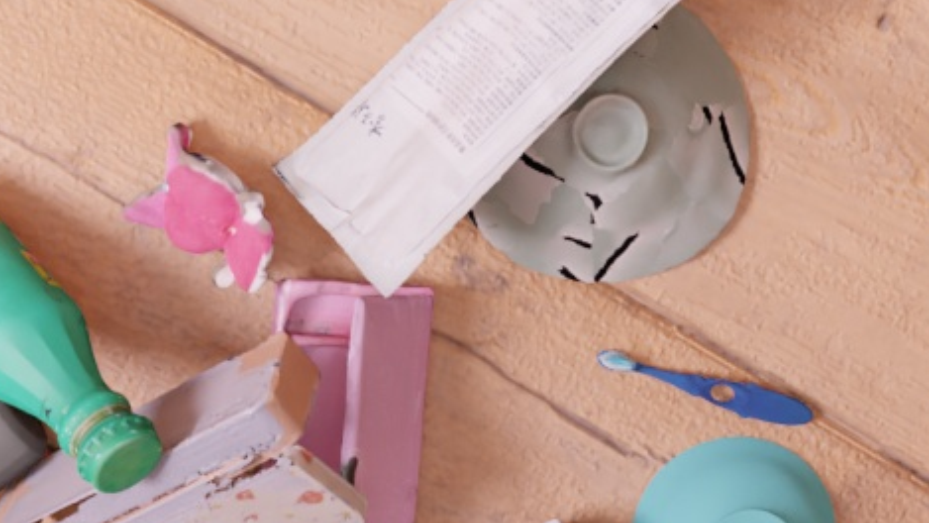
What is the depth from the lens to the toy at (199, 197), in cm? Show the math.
Edges: (141, 197), (261, 285)
Real span parallel to the image plane ≈ 8.4 cm
Span in the image = √((261 − 141)² + (285 − 197)²) = 149 px
Focal length ≈ 1820 px
Depth = focal length × real span ÷ span in the image = 1820 × 8.4 ÷ 149 = 102.6 cm
